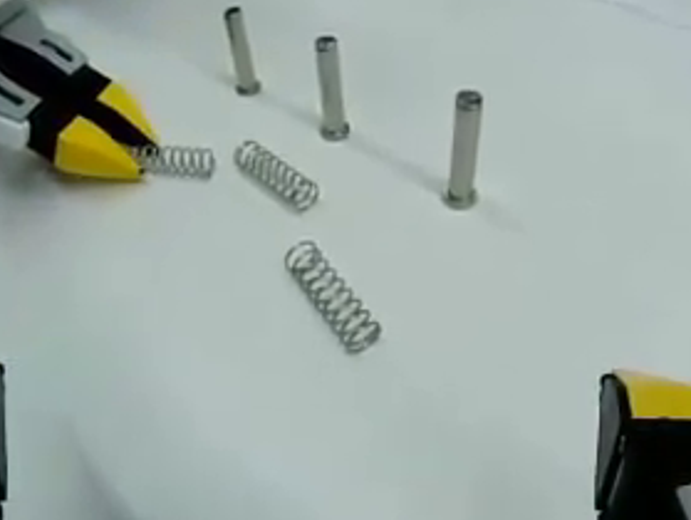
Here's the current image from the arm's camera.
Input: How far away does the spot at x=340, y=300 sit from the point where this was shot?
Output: ~20.8 centimeters
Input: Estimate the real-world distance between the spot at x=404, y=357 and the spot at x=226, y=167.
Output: ~14.7 centimeters
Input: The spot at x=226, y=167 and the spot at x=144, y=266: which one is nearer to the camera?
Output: the spot at x=144, y=266
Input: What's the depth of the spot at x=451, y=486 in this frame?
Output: ~16.6 centimeters
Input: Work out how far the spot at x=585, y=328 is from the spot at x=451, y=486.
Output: ~8.4 centimeters
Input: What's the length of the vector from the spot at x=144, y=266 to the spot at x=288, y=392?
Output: ~9.5 centimeters
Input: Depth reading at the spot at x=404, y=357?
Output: ~19.9 centimeters
